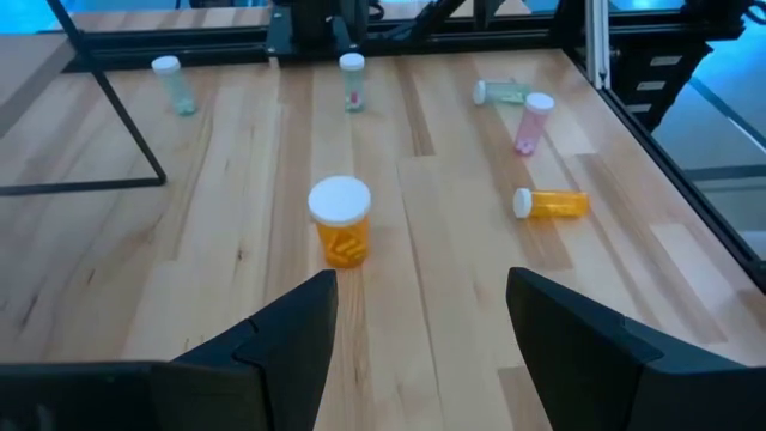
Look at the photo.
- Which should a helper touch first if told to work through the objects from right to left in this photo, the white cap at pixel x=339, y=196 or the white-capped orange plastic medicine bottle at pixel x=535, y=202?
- the white-capped orange plastic medicine bottle
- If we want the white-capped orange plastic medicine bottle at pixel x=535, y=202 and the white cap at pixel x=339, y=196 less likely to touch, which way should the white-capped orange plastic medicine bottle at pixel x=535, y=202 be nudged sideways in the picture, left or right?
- right
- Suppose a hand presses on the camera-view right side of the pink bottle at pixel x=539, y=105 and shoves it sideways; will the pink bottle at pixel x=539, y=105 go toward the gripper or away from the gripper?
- toward the gripper
